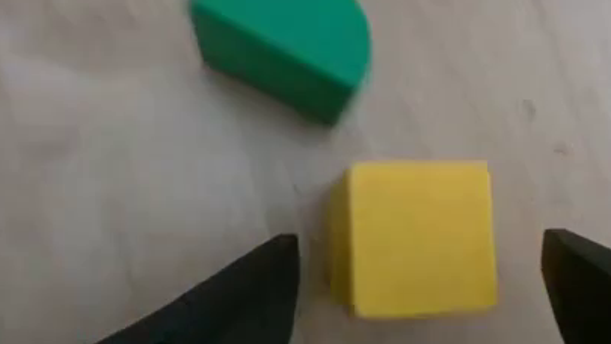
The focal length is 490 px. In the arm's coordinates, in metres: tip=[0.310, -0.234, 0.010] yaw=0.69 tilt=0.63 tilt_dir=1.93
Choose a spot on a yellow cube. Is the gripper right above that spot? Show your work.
Yellow cube: at (418, 234)
Where the gripper would land: (415, 252)
Error right in the image ≈ -0.004 m
Error up in the image ≈ 0.002 m
Image right, in the arm's axes = (cos(yaw), sin(yaw)) = (cos(0.69), sin(0.69)) = (0.771, 0.637)
Image up, in the arm's axes = (-sin(yaw), cos(yaw)) = (-0.637, 0.771)
Move = error right × image right + error up × image up = -0.004 × (0.771, 0.637) + 0.002 × (-0.637, 0.771) = (-0.004, -0.001) m
Target = tip + move = (0.310, -0.234) + (-0.004, -0.001) = (0.306, -0.235) m
Length of the move = √((-0.004)² + (-0.001)²) = 0.004 m
Lined up (within 0.02 m)? 0.004 < 0.02, so yes
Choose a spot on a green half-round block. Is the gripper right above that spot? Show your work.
Green half-round block: at (285, 33)
Where the gripper would land: (415, 252)
Error right in the image ≈ -0.031 m
Error up in the image ≈ 0.041 m
Image right, in the arm's axes = (cos(yaw), sin(yaw)) = (cos(0.69), sin(0.69)) = (0.771, 0.637)
Image up, in the arm's axes = (-sin(yaw), cos(yaw)) = (-0.637, 0.771)
Move = error right × image right + error up × image up = -0.031 × (0.771, 0.637) + 0.041 × (-0.637, 0.771) = (-0.050, 0.012) m
Target = tip + move = (0.310, -0.234) + (-0.050, 0.012) = (0.260, -0.222) m
Length of the move = √((-0.050)² + 0.012²) = 0.051 m
Lined up (within 0.02 m)? 0.051 ≥ 0.02, so no
